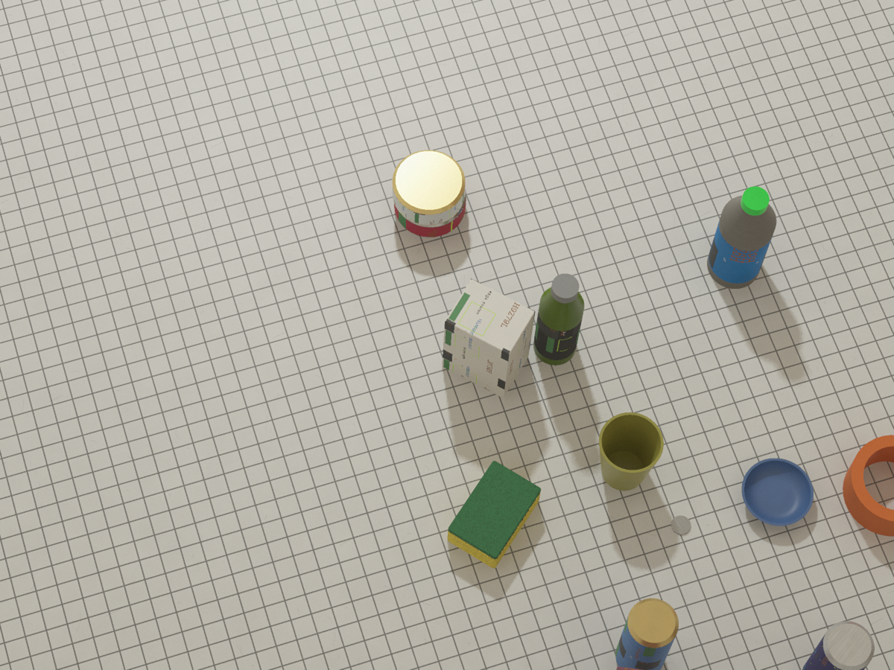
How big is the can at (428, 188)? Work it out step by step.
True span: about 8.8 cm
Opposite edges: (428, 150), (428, 224)
Apparent span = 224 - 150 = 74 px
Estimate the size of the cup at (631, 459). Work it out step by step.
True span: about 8.8 cm
Opposite edges: (631, 412), (631, 489)
Apparent span = 489 - 412 = 77 px
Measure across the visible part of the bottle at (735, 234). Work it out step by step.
True span: about 6.1 cm
Opposite edges: (716, 228), (768, 246)
Apparent span = sqrt((768 - 716)^2 + (246 - 228)^2) = 55 px
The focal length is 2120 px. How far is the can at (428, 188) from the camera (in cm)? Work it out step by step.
Distance = focal length * true span / apparent span = 2120 * 8.8 / 74 = 252.1 cm
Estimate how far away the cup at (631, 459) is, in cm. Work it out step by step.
Distance = focal length * true span / apparent span = 2120 * 8.8 / 77 = 242.3 cm
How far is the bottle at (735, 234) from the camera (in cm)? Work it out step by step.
Distance = focal length * true span / apparent span = 2120 * 6.1 / 55 = 235.1 cm
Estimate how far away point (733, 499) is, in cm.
238.1
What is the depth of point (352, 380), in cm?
242.9
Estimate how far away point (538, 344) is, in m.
2.42
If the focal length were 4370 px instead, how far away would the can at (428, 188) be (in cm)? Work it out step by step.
Distance = focal length * true span / apparent span = 4370 * 8.8 / 74 = 519.7 cm
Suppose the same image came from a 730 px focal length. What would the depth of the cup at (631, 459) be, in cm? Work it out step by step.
Distance = focal length * true span / apparent span = 730 * 8.8 / 77 = 83.4 cm
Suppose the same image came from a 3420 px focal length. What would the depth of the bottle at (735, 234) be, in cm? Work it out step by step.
Distance = focal length * true span / apparent span = 3420 * 6.1 / 55 = 379.3 cm
